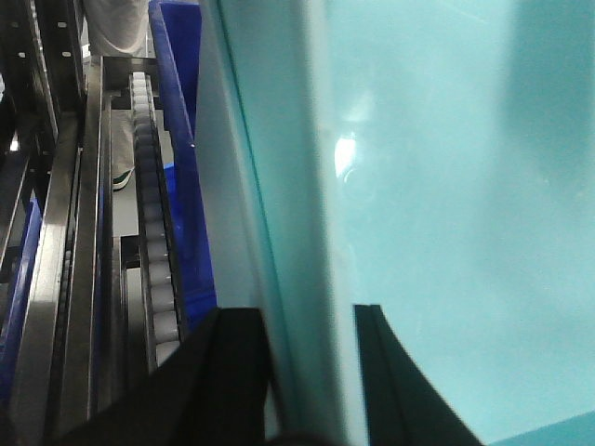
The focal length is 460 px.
**Question:** Which is nearer to us in this shot, the blue bin at (445,185) or pixel (225,350)?
[1] the blue bin at (445,185)
[2] pixel (225,350)
**Answer:** 2

**Question:** between pixel (534,30) and pixel (45,419) which is further from camera
[1] pixel (45,419)
[2] pixel (534,30)
**Answer:** 1

**Question:** How far is the blue bin at (445,185) to pixel (225,350)?
[1] 0.144m
[2] 0.267m
**Answer:** 1

**Question:** Tell me how far into the scene pixel (419,56) sits, measured from the camera.
[1] 0.399m
[2] 0.191m
[3] 0.091m
[4] 0.836m
**Answer:** 2

**Question:** So how far away from us is pixel (384,311) in this picture?
[1] 0.395m
[2] 0.201m
[3] 0.775m
**Answer:** 2

**Question:** Give the 3D distance separating pixel (384,311) and pixel (419,56).
[1] 0.109m
[2] 0.058m
**Answer:** 1

**Question:** How far from the camera would you say pixel (435,314) is?
[1] 0.126m
[2] 0.078m
[3] 0.203m
**Answer:** 3

